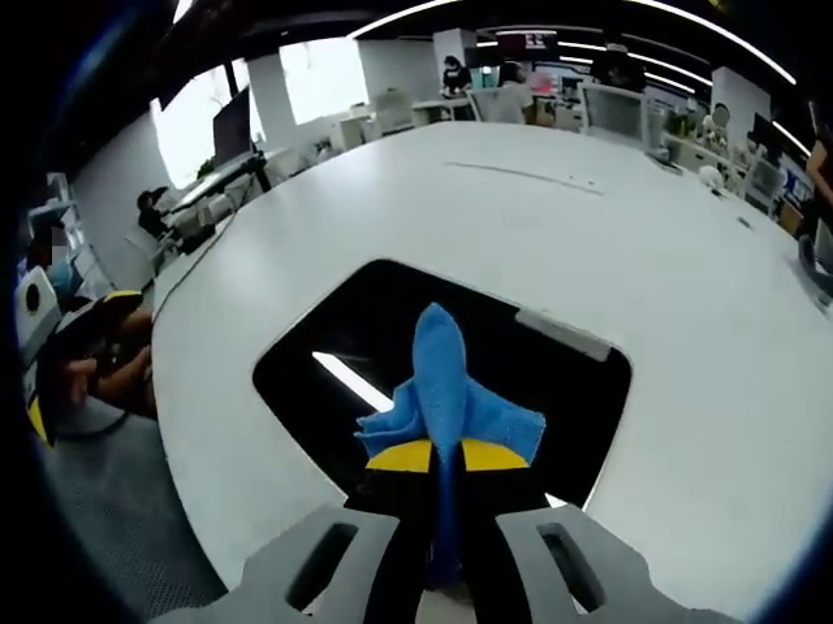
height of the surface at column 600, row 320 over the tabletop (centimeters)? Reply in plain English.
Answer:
Its height is 0.0 centimetres.
